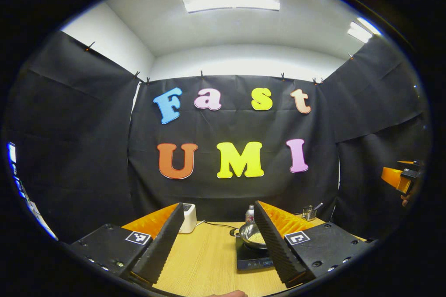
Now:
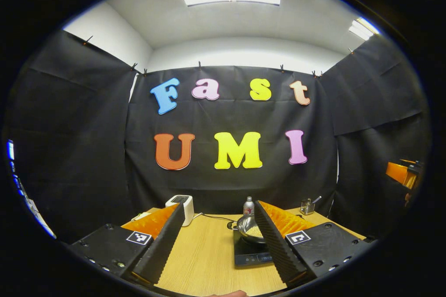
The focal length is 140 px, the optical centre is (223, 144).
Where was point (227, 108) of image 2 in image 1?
[229, 118]
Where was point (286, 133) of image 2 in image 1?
[287, 142]
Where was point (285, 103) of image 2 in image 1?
[286, 112]
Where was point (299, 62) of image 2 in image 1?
[300, 69]
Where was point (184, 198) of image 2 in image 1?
[187, 206]
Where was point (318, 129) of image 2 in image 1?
[319, 137]
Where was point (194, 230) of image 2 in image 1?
[197, 237]
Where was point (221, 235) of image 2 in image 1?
[224, 242]
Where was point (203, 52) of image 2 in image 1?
[205, 60]
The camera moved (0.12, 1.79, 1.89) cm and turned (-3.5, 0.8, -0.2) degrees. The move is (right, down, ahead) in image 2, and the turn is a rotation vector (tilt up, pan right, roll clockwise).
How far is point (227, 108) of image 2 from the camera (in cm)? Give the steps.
In image 1: (229, 118)
Lens distortion: too large to triangulate
Depth ≈ 116.6 cm
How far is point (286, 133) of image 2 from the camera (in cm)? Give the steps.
In image 1: (287, 142)
Lens distortion: too large to triangulate
Depth ≈ 107.1 cm
